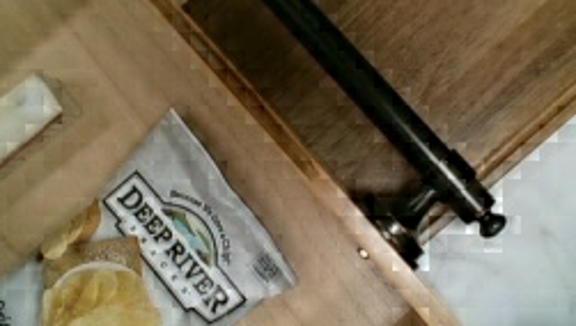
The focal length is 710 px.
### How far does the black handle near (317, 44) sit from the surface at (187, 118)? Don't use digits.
Eleven centimetres.

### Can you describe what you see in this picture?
I see a wooden drawer with a dark bar handle on its front and a bag of Deep River snacks lying inside.

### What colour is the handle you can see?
Black.

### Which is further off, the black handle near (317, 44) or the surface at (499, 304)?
The surface at (499, 304).

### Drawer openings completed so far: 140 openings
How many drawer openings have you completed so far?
140 openings.

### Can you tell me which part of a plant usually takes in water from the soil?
The roots.

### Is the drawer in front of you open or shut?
It's open.

